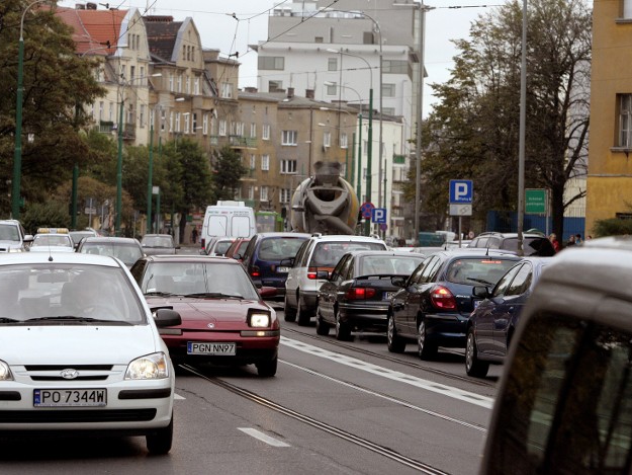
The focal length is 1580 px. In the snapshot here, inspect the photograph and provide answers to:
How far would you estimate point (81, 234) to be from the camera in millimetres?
61747

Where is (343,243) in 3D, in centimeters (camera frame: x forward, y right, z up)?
(3141, 54, -12)

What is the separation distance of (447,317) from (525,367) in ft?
57.0

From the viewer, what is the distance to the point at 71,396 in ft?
33.8

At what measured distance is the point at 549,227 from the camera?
6988 centimetres

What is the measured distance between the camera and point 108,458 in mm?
10898

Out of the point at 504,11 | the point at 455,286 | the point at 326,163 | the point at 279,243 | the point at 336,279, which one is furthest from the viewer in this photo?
the point at 504,11

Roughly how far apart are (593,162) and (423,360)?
27.0m

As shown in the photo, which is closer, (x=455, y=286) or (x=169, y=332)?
(x=169, y=332)

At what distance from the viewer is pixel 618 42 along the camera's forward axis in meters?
47.4

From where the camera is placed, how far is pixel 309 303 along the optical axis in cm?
3097

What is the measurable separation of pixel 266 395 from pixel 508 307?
11.6ft

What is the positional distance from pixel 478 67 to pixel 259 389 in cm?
5392

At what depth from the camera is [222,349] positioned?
1750 cm

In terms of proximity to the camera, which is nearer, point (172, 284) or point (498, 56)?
point (172, 284)

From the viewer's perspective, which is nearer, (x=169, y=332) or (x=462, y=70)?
(x=169, y=332)

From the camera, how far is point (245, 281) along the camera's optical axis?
18.5m

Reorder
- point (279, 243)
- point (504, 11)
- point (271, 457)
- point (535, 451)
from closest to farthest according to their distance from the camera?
point (535, 451)
point (271, 457)
point (279, 243)
point (504, 11)

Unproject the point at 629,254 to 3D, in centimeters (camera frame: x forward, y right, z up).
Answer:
(353, 70, -4)

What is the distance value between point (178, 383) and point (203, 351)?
51cm

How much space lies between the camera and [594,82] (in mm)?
47690

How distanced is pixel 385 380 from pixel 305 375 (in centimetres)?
100

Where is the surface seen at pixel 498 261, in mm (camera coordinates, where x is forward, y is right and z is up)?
(21829, 2514, -335)
